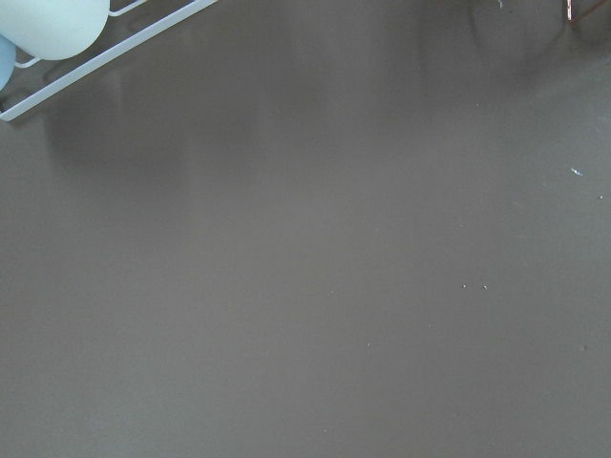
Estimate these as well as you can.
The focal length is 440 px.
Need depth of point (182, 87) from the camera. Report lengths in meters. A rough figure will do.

0.37 m

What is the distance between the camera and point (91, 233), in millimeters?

379 mm

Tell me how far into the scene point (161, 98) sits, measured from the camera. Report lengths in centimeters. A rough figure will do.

37 cm

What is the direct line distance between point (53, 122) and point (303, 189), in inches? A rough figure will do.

9 in

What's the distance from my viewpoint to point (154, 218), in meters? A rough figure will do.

0.38 m

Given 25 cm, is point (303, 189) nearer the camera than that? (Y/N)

N

